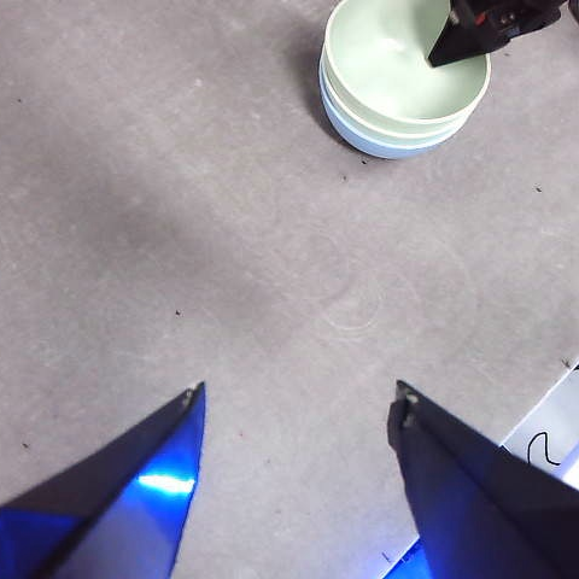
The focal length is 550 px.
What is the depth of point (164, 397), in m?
0.430
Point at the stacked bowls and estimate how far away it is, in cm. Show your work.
Pixel: (405, 79)
Edge pixels: (319, 79), (490, 79)
Apparent size = 490 - 319 = 171 px
Real size: about 13.9 cm
Depth = focal length * real size / apparent size = 550 * 13.9 / 171 = 44.7 cm
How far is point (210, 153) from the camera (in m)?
0.494
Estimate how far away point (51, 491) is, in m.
0.073
